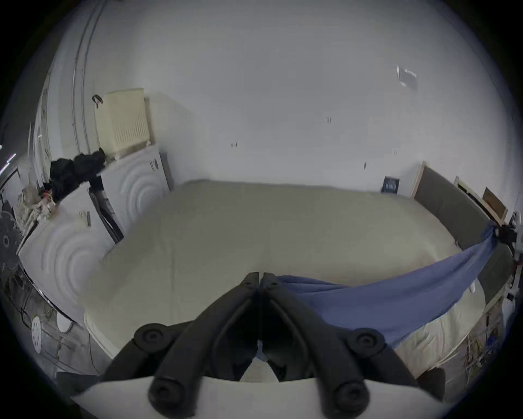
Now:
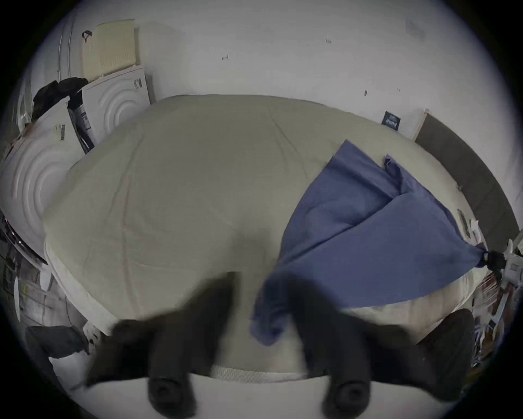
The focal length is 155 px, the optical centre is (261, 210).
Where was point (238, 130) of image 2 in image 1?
[257, 262]
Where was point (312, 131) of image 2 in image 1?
[316, 250]
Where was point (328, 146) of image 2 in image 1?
[327, 271]
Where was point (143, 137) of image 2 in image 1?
[175, 254]
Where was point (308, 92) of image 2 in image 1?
[313, 175]
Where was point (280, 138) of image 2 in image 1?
[290, 271]
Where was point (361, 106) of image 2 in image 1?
[362, 179]
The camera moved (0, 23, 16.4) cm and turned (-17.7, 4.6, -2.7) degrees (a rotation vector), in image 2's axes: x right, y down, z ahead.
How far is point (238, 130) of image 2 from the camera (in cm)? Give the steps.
Same point in image 1: (257, 262)
Lens distortion: too large to triangulate
Depth ~ 38.1 cm
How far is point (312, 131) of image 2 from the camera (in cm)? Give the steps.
Same point in image 1: (316, 250)
Lens distortion: too large to triangulate
Depth ~ 42.8 cm
